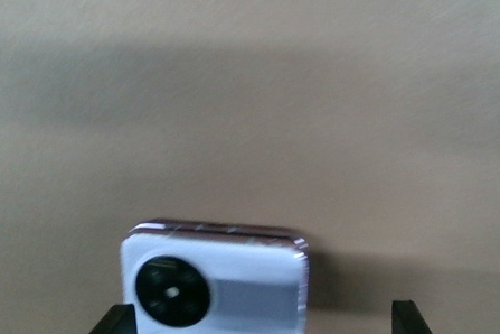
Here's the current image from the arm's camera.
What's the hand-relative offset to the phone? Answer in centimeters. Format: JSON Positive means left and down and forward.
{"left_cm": 1.7, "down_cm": -0.9, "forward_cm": -0.4}
